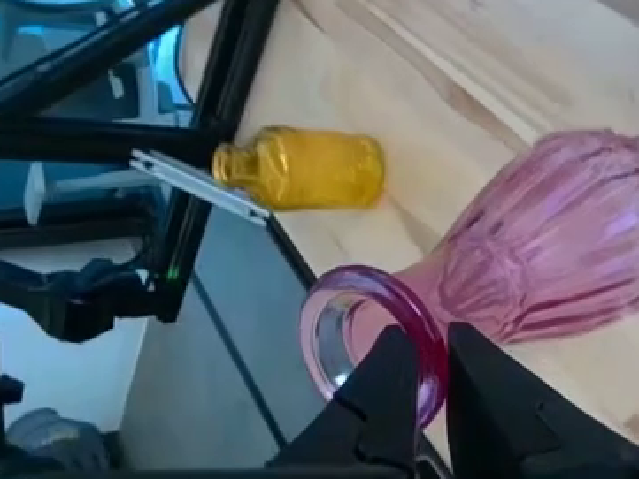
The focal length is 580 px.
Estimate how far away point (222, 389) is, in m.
2.599
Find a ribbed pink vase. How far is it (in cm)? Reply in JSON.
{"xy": [553, 258], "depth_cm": 13.7}
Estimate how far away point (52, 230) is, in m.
2.749
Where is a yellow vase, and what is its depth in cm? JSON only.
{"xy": [301, 168], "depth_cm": 42.3}
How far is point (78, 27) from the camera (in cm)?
176.6
